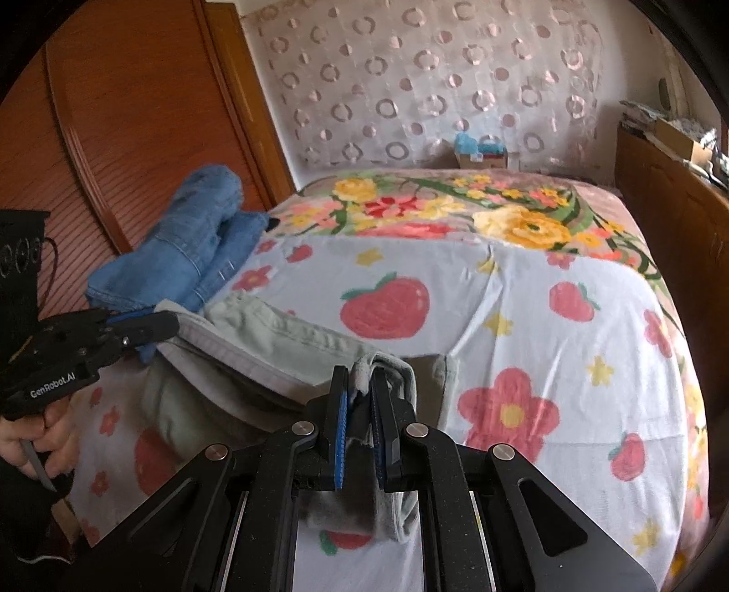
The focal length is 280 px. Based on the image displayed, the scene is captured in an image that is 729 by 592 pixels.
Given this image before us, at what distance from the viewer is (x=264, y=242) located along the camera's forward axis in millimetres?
389

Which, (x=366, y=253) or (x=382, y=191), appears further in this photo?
(x=382, y=191)

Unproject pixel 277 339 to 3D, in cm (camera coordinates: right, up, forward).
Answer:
(-6.8, -3.2, 23.3)

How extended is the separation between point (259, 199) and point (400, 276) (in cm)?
113.0

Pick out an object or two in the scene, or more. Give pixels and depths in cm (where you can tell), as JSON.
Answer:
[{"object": "pants", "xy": [273, 337], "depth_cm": 23.5}, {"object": "wooden headboard", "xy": [136, 136]}]

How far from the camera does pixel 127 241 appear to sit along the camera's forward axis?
632mm

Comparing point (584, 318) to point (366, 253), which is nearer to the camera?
point (584, 318)

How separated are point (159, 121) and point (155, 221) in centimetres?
36.7

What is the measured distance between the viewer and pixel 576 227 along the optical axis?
0.672m

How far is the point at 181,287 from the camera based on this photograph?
0.843 ft

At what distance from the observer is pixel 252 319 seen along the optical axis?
24.5cm

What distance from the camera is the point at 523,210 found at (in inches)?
31.50

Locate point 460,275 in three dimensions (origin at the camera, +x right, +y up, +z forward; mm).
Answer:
(95, 25, 246)

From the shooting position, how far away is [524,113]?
3.911 ft

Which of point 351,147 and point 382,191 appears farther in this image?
point 351,147

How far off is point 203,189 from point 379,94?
1702mm

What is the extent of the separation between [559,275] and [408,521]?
0.237 metres

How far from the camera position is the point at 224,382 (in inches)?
6.03
